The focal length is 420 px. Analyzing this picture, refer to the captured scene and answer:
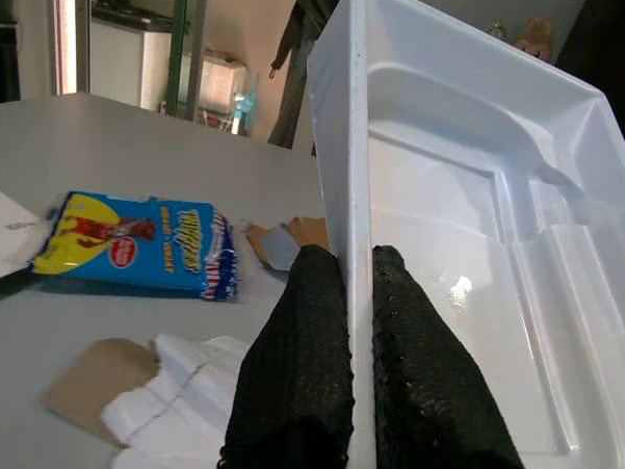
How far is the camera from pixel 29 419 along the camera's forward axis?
218 mm

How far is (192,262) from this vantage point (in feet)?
1.082

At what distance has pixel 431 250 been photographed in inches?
5.53

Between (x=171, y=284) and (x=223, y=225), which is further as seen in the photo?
(x=223, y=225)

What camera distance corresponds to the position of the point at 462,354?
6.4cm

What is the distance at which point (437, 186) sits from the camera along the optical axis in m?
0.156

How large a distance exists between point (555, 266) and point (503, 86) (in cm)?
6.8

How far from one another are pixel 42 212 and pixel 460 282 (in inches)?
15.41

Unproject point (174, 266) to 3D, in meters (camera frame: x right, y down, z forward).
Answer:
(-0.105, 0.024, 0.321)

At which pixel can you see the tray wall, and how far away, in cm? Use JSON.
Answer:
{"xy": [452, 243], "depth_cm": 14.6}

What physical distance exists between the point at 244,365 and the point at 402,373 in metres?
0.023

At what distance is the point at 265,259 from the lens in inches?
15.47

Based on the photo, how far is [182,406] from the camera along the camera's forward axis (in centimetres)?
22.7

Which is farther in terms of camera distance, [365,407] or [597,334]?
[597,334]

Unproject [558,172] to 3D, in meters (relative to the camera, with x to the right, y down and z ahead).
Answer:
(0.098, -0.025, 0.167)

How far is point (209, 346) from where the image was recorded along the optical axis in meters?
0.278

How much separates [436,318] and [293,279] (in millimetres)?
25

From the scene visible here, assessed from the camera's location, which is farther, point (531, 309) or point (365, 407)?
point (531, 309)
